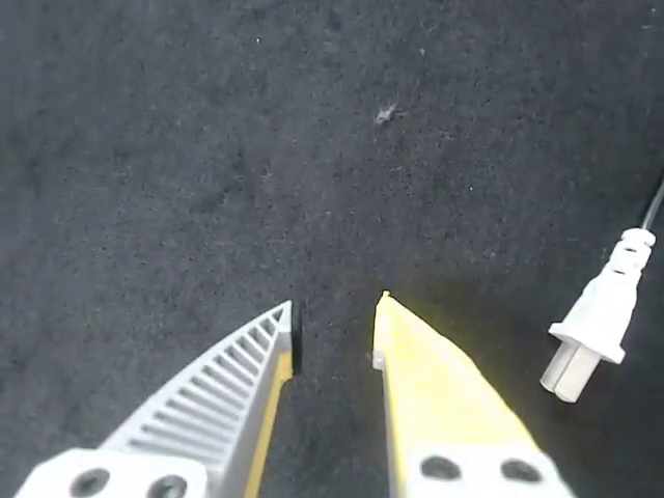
Operator: distance camera the loose white plug at [597, 316]
Robot: 0.131 meters
Operator: How far from the camera would you say pixel [472, 267] is?
Robot: 0.154 meters
Operator: Does pixel [62, 128] lie beyond 0.3 meters of the camera? Return a boolean.
Robot: false
Operator: Which lies at a shorter distance from the camera: pixel [168, 407] or pixel [556, 317]?
Robot: pixel [168, 407]
